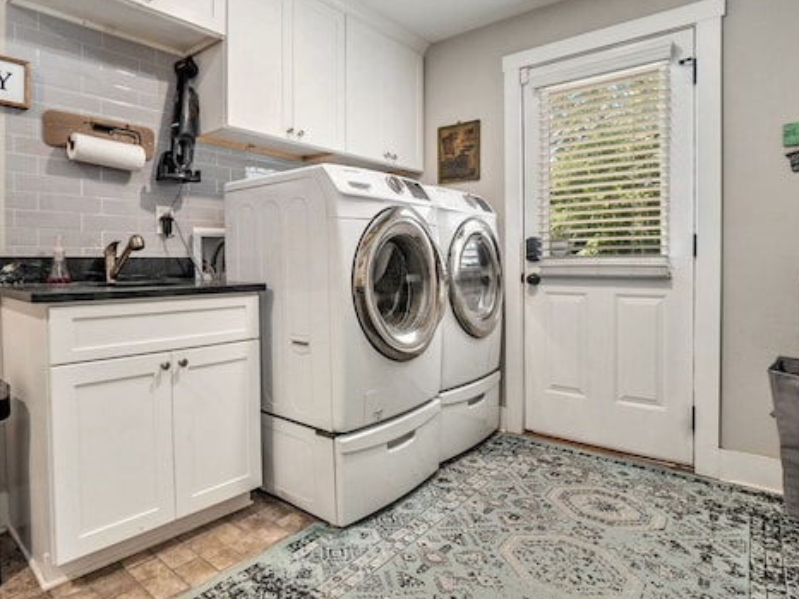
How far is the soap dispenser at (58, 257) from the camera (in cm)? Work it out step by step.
Endpoints: (61, 237), (51, 283)
Real size ≈ 19.2 cm
Size in the image = √((61 − 51)² + (283 − 237)²) = 47 px
Focal length ≈ 510 px
Depth = focal length × real size ÷ size in the image = 510 × 19.2 ÷ 47 = 208.3 cm
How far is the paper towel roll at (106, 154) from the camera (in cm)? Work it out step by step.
Endpoints: (66, 144), (147, 161)
Real size ≈ 35.4 cm
Size in the image = √((147 − 66)² + (161 − 144)²) = 83 px
Depth = focal length × real size ÷ size in the image = 510 × 35.4 ÷ 83 = 217.5 cm
